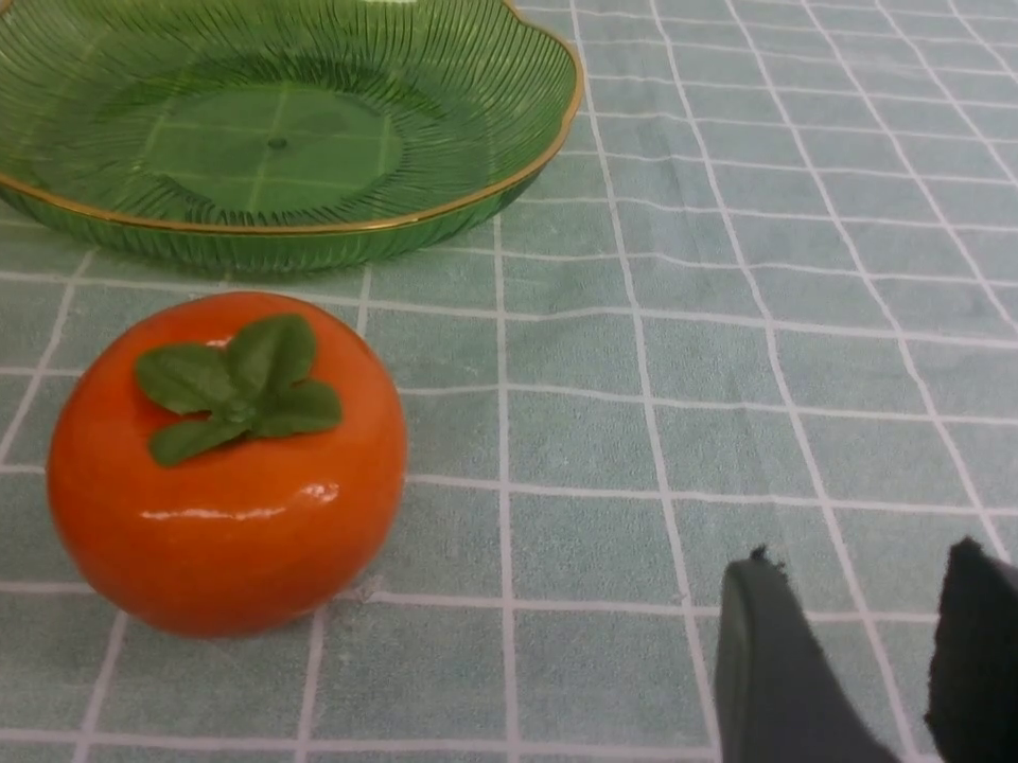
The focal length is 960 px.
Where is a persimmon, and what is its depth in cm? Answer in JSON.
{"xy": [224, 477], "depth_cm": 20.3}
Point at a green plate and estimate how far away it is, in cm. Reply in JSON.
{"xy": [257, 139], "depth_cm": 40.0}
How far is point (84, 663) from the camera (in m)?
0.230
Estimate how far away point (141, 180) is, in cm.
37.0
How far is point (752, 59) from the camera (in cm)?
48.9
